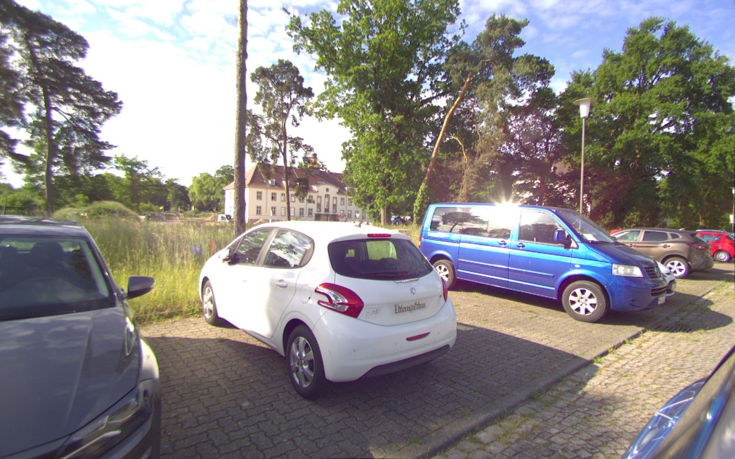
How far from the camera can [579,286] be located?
255 inches

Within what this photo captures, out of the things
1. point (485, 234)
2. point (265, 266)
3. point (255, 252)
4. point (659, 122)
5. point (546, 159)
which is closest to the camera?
point (265, 266)

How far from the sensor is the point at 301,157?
50722mm

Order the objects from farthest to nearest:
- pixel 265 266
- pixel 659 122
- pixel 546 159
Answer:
pixel 659 122
pixel 546 159
pixel 265 266

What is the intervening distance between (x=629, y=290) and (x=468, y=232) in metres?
3.08

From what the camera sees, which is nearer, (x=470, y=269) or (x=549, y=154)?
(x=470, y=269)

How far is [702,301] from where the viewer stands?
8312 millimetres

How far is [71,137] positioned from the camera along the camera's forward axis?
38158 millimetres

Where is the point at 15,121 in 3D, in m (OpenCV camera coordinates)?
(-33.47, -9.65, 36.69)

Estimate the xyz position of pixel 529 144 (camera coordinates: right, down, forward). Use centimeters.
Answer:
(1971, -913, 4487)

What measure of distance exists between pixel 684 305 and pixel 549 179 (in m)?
41.5

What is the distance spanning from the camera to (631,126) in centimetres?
4937

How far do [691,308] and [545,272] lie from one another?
142 inches

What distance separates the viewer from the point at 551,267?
6810 millimetres

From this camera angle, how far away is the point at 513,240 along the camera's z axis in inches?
291

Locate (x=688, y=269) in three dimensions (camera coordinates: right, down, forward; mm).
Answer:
(10526, 1362, 12266)

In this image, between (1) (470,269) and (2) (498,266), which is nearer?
(2) (498,266)

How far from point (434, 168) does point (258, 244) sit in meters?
34.9

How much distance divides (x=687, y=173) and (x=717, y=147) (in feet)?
12.1

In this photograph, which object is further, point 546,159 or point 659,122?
point 659,122

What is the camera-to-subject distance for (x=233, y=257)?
469 centimetres

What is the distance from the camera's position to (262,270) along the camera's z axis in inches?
160

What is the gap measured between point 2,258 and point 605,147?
193 ft
